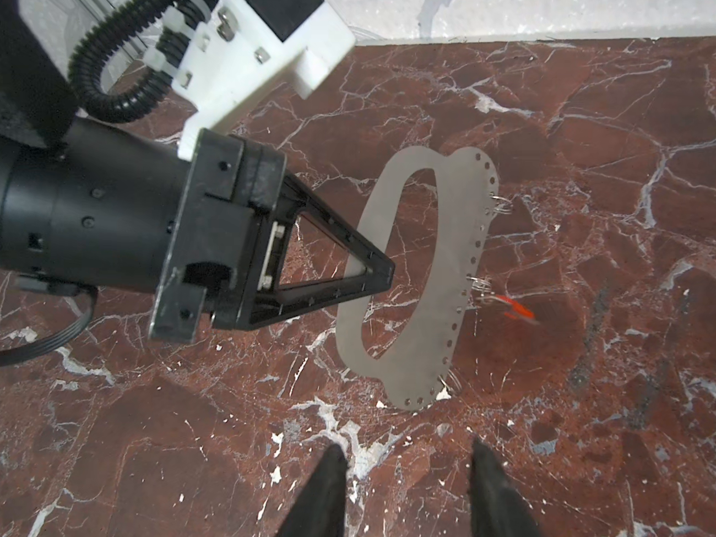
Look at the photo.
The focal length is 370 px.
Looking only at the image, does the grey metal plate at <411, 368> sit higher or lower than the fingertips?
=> Higher.
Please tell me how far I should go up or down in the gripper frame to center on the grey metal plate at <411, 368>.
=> Down: 12.9 centimeters.
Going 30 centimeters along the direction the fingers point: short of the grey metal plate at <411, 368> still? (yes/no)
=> No.
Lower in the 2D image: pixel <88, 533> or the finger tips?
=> Pixel <88, 533>.
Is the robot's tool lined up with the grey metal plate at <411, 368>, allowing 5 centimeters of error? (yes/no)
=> No.
